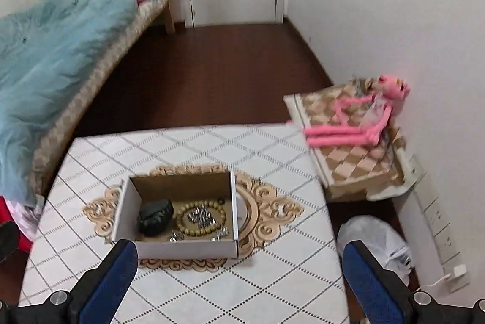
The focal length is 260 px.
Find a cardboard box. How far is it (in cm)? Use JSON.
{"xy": [181, 189], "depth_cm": 44.4}
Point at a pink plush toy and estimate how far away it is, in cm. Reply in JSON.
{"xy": [390, 94], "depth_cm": 73.4}
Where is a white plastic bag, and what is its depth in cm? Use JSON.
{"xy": [378, 236], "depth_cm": 71.8}
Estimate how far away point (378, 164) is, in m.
0.795
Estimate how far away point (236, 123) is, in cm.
130.7
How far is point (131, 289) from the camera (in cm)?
35.8
